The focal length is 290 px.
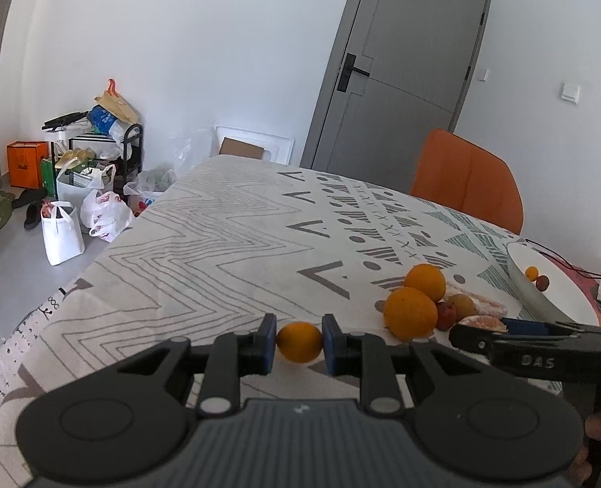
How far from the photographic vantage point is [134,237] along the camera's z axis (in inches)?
8.60

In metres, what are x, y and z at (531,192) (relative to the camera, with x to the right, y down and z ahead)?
(1.002, -0.234, 0.949)

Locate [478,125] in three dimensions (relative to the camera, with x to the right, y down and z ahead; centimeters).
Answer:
(101.1, -68.5, 132.4)

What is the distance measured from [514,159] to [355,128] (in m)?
0.90

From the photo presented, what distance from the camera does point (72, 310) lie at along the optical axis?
0.452 ft

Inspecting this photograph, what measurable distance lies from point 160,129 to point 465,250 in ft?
5.53

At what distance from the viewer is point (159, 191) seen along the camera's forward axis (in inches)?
54.30

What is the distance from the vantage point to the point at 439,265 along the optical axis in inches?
12.10

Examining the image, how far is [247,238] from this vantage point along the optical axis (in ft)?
0.85

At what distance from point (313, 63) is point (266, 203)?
1400 mm

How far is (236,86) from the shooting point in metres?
1.41

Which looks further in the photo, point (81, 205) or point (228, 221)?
point (81, 205)

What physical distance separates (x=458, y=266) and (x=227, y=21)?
163.2cm

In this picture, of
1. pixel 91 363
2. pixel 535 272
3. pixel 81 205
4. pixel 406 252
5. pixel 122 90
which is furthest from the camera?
pixel 122 90

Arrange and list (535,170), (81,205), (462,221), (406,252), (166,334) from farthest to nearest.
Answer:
(81,205), (535,170), (462,221), (406,252), (166,334)

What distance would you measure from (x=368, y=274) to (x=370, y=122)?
1.53 meters

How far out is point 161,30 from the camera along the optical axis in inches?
45.92

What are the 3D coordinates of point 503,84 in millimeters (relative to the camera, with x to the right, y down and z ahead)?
(1088, -867, 1092)

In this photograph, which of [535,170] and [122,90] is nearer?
[535,170]

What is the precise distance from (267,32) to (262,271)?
156.8cm

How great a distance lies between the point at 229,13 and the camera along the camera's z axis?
1173mm

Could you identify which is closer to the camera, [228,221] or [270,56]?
[228,221]

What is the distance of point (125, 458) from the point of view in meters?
0.04
